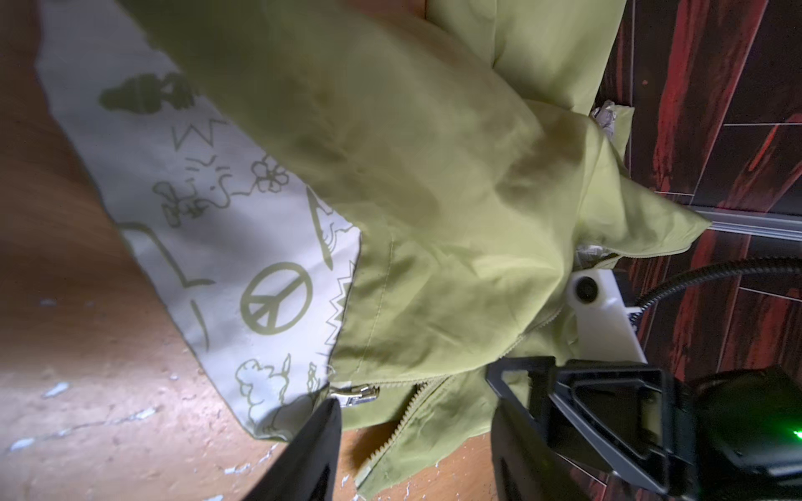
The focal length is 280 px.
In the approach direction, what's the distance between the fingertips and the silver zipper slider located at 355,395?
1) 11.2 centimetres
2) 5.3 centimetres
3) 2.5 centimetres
2)
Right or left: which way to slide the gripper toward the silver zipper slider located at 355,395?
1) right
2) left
2)
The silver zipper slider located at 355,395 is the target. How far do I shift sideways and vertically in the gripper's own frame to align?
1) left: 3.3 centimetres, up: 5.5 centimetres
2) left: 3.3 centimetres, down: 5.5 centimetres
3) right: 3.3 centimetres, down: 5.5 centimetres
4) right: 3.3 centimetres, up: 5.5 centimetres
2)
